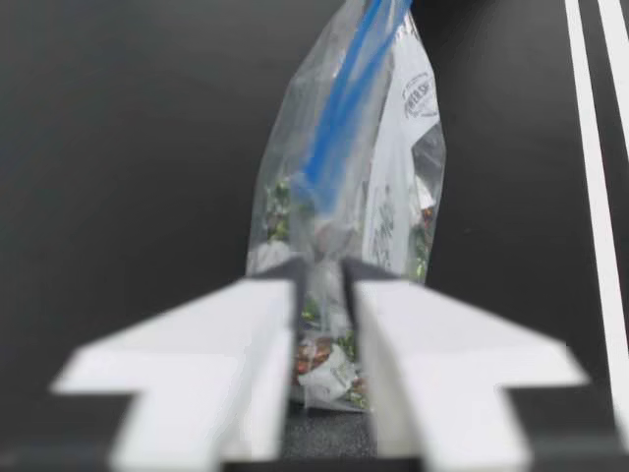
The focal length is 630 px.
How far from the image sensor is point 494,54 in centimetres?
44.5

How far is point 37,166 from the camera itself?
341mm

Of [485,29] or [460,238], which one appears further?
[485,29]

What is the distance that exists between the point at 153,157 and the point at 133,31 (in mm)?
115

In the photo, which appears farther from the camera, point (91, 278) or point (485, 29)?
point (485, 29)

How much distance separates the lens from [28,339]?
28.1cm

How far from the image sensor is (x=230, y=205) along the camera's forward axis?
339 millimetres

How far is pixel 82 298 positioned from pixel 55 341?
0.93 inches

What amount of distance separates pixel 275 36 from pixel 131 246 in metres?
0.191

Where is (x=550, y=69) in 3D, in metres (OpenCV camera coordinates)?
(0.152, -0.115, 0.439)

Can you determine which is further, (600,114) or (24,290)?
(600,114)

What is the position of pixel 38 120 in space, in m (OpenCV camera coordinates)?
(-0.170, -0.065, 0.361)

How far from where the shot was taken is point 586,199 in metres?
0.369

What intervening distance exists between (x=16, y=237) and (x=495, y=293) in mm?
243

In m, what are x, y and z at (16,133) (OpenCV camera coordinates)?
(-0.179, -0.056, 0.353)

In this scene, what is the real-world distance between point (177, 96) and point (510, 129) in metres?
0.209

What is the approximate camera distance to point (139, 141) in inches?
14.13

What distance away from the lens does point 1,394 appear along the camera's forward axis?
0.265m

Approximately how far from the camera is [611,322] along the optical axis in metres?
0.319

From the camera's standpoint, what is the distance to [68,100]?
37.2 cm

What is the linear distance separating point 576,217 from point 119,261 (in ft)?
0.823
